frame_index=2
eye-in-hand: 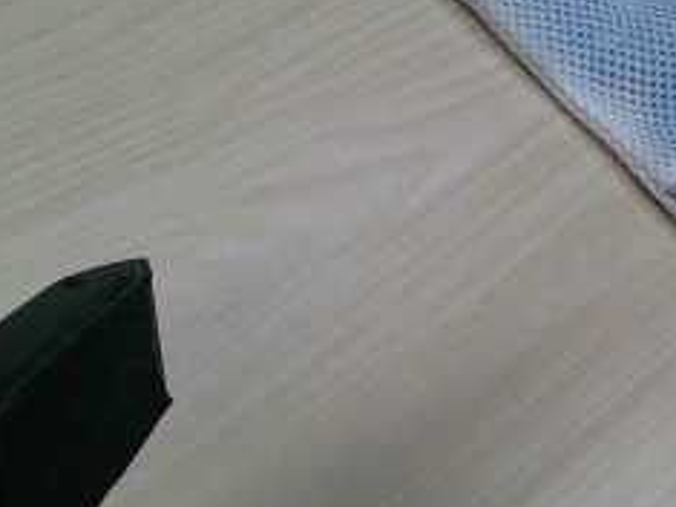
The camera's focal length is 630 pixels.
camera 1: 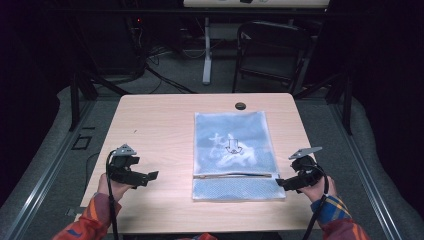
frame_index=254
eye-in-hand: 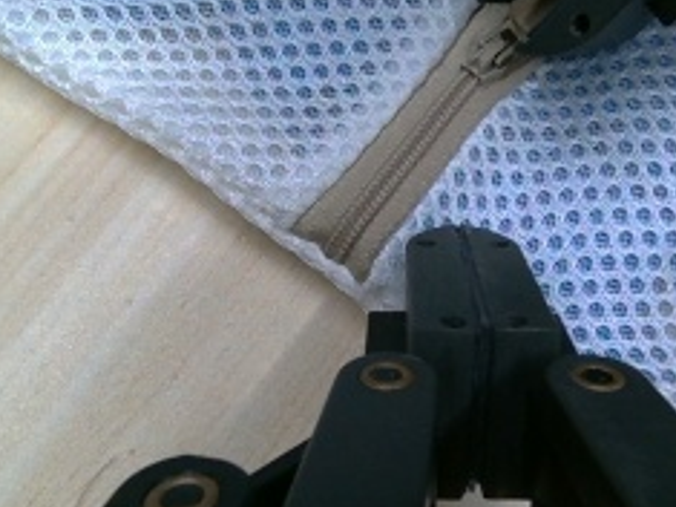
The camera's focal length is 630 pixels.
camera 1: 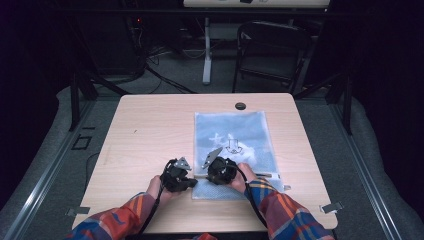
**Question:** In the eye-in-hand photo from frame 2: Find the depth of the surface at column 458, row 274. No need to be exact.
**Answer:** 20 cm.

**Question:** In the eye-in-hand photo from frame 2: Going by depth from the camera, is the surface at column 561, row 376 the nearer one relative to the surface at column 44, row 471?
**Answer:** No.

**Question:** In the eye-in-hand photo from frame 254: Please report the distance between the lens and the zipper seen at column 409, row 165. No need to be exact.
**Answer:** 12 cm.

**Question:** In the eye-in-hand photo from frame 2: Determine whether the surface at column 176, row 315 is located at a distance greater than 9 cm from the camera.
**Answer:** Yes.

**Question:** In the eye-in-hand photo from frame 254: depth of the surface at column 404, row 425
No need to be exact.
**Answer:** 6 cm.

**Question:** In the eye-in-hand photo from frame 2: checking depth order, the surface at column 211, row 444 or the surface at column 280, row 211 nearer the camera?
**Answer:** The surface at column 211, row 444.

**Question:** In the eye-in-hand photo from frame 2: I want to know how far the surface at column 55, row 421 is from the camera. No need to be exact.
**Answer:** 7 cm.

